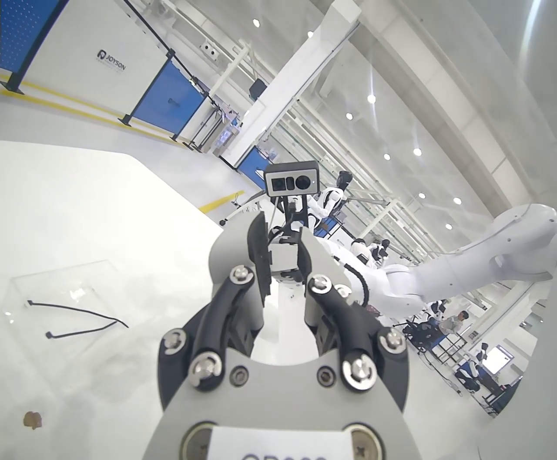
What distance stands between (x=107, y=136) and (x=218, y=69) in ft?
11.92

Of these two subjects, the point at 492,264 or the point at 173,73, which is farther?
the point at 173,73

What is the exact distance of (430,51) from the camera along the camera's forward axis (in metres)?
2.99

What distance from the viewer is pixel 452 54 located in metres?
2.78

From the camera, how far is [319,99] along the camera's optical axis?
198.81 inches

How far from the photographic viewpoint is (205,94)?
3514 mm

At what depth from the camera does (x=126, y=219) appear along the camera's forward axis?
37.8 centimetres

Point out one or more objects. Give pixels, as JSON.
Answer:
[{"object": "clear plastic tray", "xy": [61, 287]}, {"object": "small brown scrap", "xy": [32, 420]}]

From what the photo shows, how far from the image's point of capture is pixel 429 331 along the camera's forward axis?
5145 millimetres

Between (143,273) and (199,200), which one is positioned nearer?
(143,273)

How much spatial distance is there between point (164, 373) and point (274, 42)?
598.0 cm

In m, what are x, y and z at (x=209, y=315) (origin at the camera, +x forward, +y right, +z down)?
(0.073, -0.026, 0.030)

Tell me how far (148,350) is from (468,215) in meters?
6.81

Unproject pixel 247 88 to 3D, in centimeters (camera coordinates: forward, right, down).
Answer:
(484.6, -82.7, -336.7)

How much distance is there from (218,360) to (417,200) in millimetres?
6485

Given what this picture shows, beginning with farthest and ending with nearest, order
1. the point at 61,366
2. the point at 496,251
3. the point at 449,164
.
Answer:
the point at 449,164
the point at 496,251
the point at 61,366

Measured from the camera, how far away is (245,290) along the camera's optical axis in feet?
0.27

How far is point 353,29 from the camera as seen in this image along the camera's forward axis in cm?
336.5
